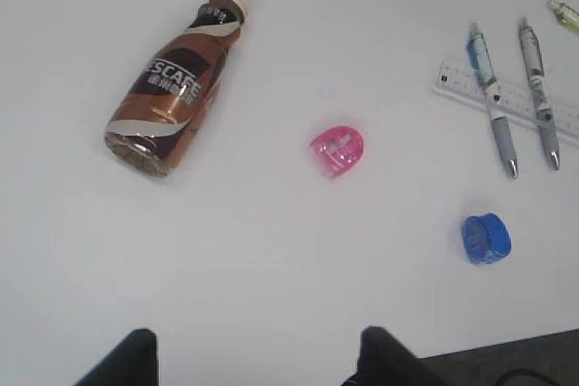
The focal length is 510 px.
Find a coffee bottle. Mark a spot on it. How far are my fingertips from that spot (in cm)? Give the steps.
Where the fingertips would meet: at (259, 364), depth ≈ 12.0 cm
Coffee bottle: at (172, 91), depth ≈ 36.3 cm
Ahead = object depth - fingertip depth = 36.3 - 12.0 = 24.3 cm
Right of the fingertips ≈ -5.7 cm
Down from the fingertips ≈ -13.1 cm
Distance = sqrt(ahead^2 + right^2 + down^2) = sqrt(24.3^2 + (-5.7)^2 + (-13.1)^2) = 28.2 cm
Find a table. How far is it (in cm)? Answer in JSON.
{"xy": [42, 267], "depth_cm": 38.1}
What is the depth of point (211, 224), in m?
0.40
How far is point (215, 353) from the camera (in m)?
0.39
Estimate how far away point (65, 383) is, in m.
0.37
